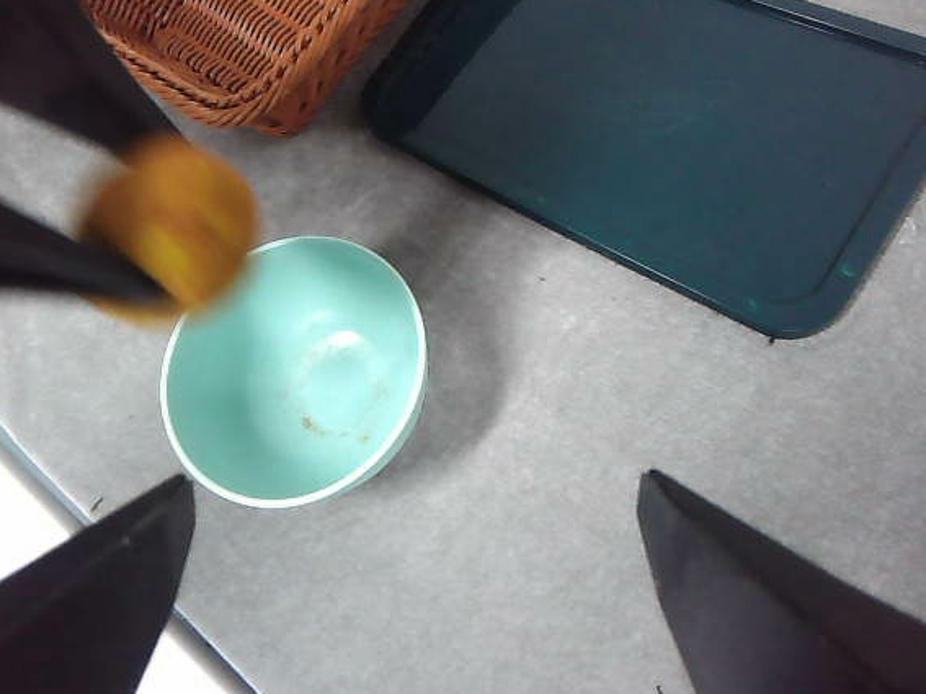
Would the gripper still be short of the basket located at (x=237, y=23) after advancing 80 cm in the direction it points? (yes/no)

no

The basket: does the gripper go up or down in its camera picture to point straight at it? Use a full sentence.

In the wrist camera frame, the gripper points at the basket by going up.

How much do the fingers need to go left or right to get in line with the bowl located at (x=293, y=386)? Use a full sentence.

Relative to the jaws, the side-to-side position of the bowl is 6.1 cm left.

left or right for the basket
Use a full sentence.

Aligning the TCP with the basket requires a shift to the left.

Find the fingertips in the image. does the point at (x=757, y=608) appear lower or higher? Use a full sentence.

In the image, the point at (x=757, y=608) appears lower than the fingertips.

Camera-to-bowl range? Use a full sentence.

From where the picture was taken, the bowl is about 36.4 cm away.

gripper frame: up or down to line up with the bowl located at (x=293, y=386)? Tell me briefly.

Go down.

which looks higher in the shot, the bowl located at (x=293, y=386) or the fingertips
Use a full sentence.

The bowl located at (x=293, y=386) is higher in the shot.

